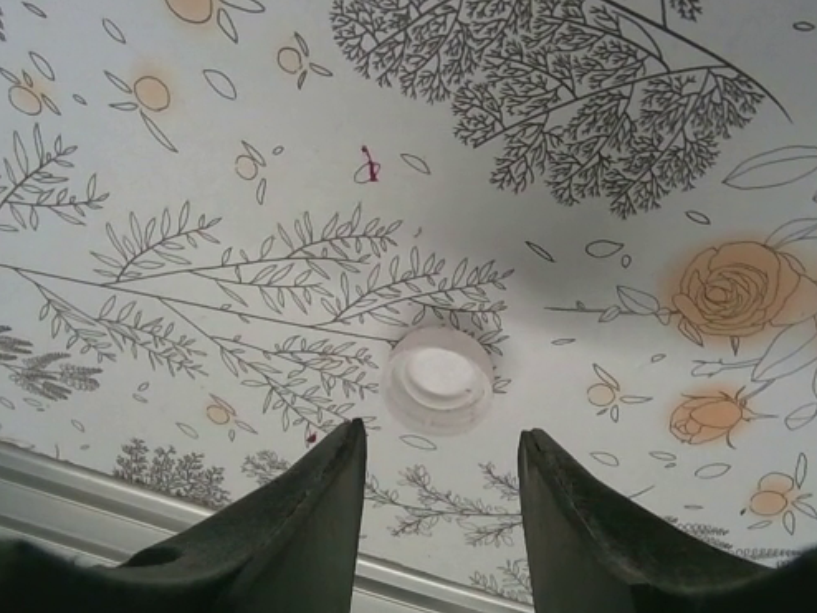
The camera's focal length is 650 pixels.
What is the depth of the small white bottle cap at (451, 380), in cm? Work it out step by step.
Physical size ≈ 3.1 cm
Edges: (384, 380), (492, 380)
Size in pixels = 492 - 384 = 108 px
Distance from the camera = focal length · physical size / size in pixels = 650 · 3.1 / 108 = 18.7 cm
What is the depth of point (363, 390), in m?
0.192
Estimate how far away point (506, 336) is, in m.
0.175
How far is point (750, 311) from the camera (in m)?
0.161
